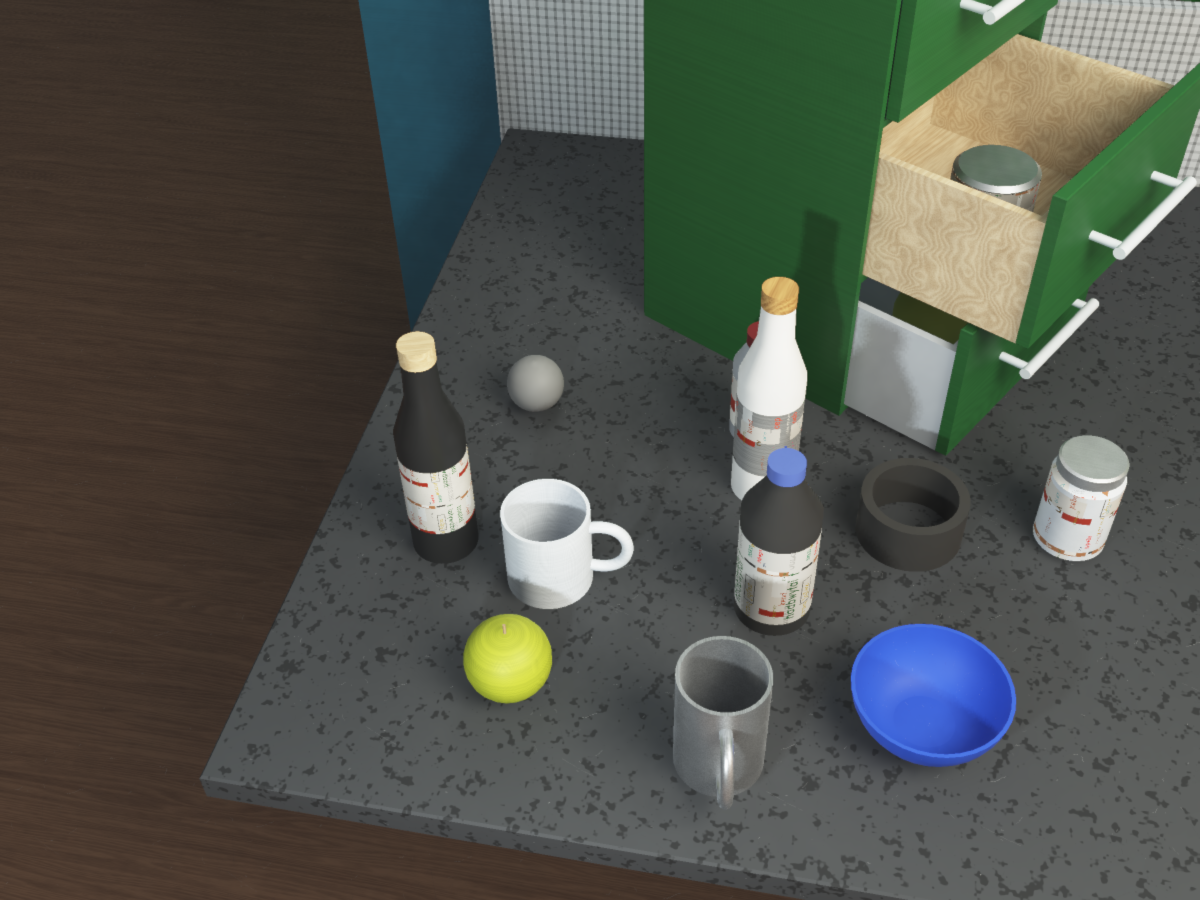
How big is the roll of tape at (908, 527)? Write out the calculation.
True size ~ 10.5 cm
Endpoints: (899, 569), (924, 460)
Size in pixels = sqrt((924 - 899)**2 + (569 - 460)**2) = 112 px
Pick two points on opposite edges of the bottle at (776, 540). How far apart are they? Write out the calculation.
True size ~ 6.3 cm
Endpoints: (738, 537), (818, 545)
Size in pixels = sqrt((818 - 738)**2 + (545 - 537)**2) = 80 px
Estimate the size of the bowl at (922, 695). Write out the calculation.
True size ~ 12.4 cm
Endpoints: (852, 695), (1015, 695)
Size in pixels = 1015 - 852 = 163 px
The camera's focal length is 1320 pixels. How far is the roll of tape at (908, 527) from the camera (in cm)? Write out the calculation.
Depth = focal length * true size / size in pixels = 1320 * 10.5 / 112 = 123.8 cm
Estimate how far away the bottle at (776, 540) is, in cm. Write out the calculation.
Depth = focal length * true size / size in pixels = 1320 * 6.3 / 80 = 104.0 cm
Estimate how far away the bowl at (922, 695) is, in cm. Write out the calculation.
Depth = focal length * true size / size in pixels = 1320 * 12.4 / 163 = 100.4 cm
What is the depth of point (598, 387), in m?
1.351
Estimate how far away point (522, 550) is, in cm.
109.9
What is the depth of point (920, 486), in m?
1.208
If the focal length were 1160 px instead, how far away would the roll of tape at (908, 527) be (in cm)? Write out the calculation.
Depth = focal length * true size / size in pixels = 1160 * 10.5 / 112 = 108.8 cm
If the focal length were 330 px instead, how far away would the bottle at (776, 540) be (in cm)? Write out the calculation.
Depth = focal length * true size / size in pixels = 330 * 6.3 / 80 = 26.0 cm
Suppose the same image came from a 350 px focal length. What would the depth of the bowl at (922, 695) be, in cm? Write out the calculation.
Depth = focal length * true size / size in pixels = 350 * 12.4 / 163 = 26.6 cm
